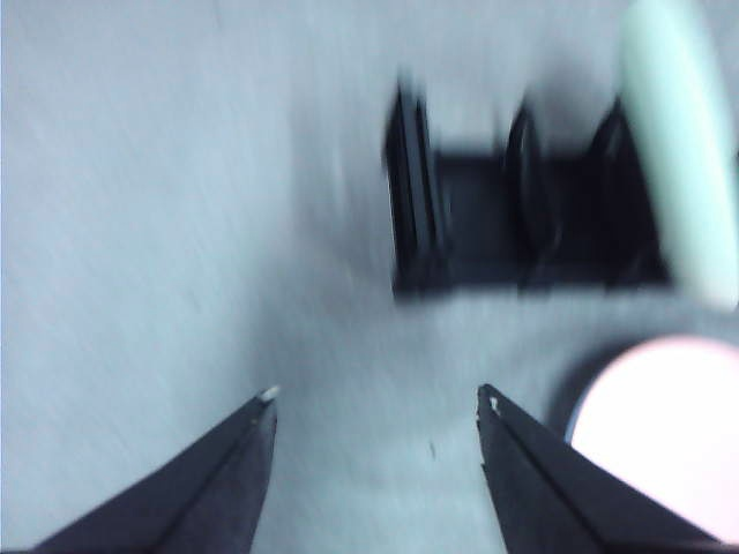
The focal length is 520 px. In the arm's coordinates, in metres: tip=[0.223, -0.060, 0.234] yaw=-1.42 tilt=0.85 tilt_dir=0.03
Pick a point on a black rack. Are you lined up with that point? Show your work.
Black rack: pixel (512, 216)
Where the gripper would land if it went straight down: (331, 497)
Offset right in the image ≈ 0.132 m
Offset up in the image ≈ 0.201 m
Image right, in the arm's axes = (cos(yaw), sin(yaw)) = (cos(-1.42), sin(-1.42)) = (0.150, -0.989)
Image up, in the arm's axes = (-sin(yaw), cos(yaw)) = (0.989, 0.150)
Move = offset right · image right + offset up · image up = 0.132 · (0.150, -0.989) + 0.201 · (0.989, 0.150) = (0.219, -0.100) m
Target = tip + move = (0.223, -0.060) + (0.219, -0.100) = (0.442, -0.160) m
Length of the move = √(0.219² + (-0.100)²) = 0.241 m
Lined up (within 0.02 m)? 0.241 ≥ 0.02, so no
